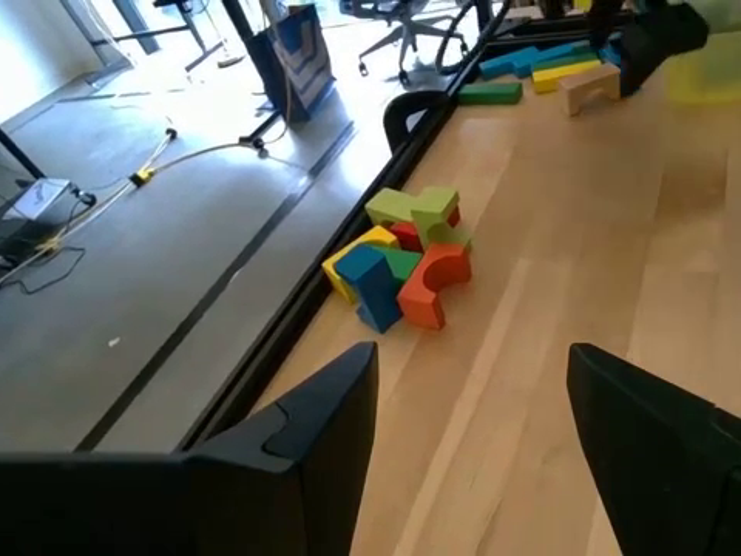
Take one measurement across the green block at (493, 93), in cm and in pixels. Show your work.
Real size ~ 7.5 cm
Opposite edges: (459, 93), (521, 93)
Size in pixels = 521 - 459 = 62 px
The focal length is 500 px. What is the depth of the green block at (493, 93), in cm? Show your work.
Distance from the camera = focal length * real size / size in pixels = 500 * 7.5 / 62 = 60.5 cm
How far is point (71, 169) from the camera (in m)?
3.257
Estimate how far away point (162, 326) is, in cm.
189.7
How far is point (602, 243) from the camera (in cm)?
38.8
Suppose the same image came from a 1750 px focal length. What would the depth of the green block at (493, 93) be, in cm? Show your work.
Distance from the camera = focal length * real size / size in pixels = 1750 * 7.5 / 62 = 211.7 cm
